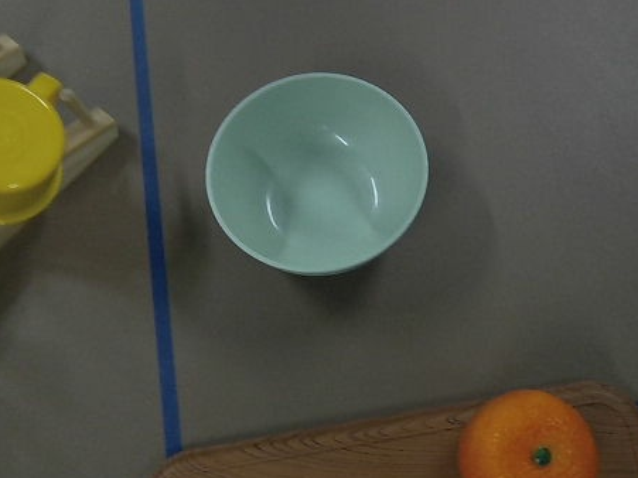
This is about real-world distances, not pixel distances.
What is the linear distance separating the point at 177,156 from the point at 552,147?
0.889 ft

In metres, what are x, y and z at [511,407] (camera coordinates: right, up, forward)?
(0.105, -0.093, 0.354)

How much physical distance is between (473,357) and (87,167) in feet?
0.996

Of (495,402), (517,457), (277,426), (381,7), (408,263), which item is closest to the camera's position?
(517,457)

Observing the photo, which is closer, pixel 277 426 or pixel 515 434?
pixel 515 434

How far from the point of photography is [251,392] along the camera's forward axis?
0.420 m

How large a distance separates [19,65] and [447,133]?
33.1cm

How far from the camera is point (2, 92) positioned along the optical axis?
37.7 cm

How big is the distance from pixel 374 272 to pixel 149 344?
15.5cm

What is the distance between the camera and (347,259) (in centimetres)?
43.7

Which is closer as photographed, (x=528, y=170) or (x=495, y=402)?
(x=495, y=402)

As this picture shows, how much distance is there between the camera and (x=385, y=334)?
1.398 feet

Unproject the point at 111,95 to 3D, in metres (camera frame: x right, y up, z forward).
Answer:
(-0.157, 0.108, 0.510)

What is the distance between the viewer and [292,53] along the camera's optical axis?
0.513m

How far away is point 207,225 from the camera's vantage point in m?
0.464

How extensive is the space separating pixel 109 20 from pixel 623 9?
0.406 metres

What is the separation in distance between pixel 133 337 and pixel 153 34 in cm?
24.2

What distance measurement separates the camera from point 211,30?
52.7 cm

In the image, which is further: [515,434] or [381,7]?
[381,7]

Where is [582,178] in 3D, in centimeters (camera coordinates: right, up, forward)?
(18.6, 4.3, 45.6)

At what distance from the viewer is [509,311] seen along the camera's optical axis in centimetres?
42.5

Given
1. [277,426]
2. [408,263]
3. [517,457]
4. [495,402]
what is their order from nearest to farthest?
[517,457] < [495,402] < [277,426] < [408,263]

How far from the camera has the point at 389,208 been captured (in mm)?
442
